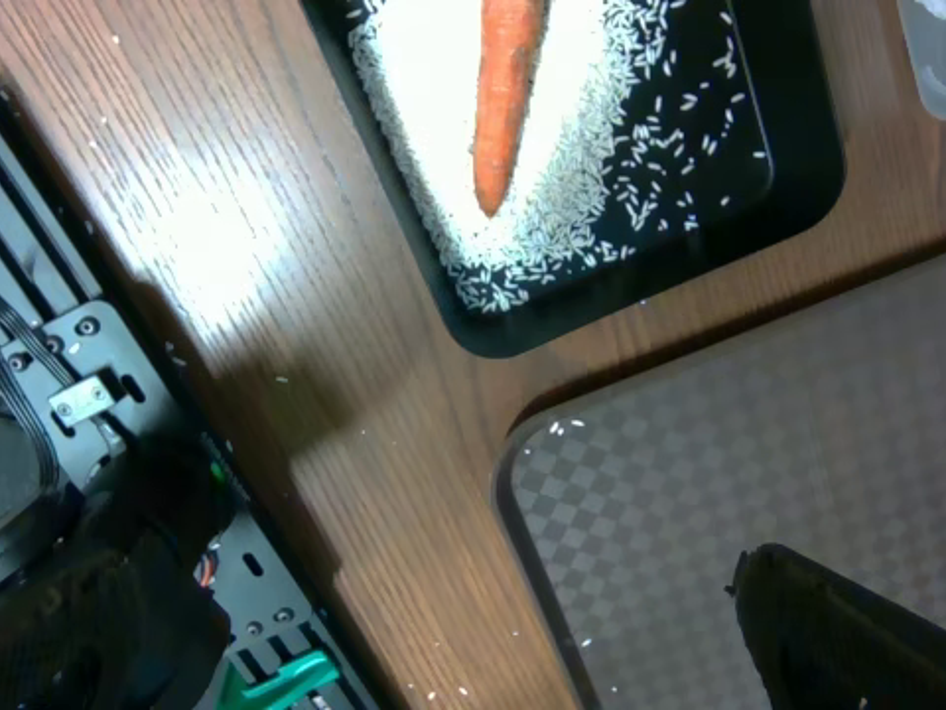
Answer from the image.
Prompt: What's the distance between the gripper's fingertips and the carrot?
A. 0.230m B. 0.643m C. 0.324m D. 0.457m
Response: A.

